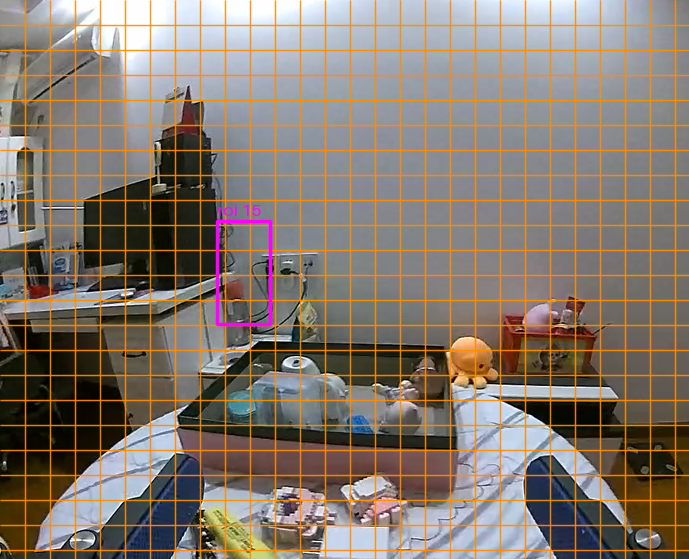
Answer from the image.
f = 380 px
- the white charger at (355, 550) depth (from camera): 0.22 metres
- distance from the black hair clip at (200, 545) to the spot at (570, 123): 1.63 metres
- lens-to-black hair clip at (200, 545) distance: 0.23 metres
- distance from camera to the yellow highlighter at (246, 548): 0.23 metres
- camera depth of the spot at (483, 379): 1.15 metres
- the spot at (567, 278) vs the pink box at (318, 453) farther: the spot at (567, 278)
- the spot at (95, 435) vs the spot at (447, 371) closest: the spot at (447, 371)
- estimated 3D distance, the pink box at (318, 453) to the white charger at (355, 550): 0.11 metres
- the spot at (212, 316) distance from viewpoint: 1.41 metres
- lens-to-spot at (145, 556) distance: 0.06 metres
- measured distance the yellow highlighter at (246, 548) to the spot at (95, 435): 1.90 metres
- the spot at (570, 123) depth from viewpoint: 1.23 metres
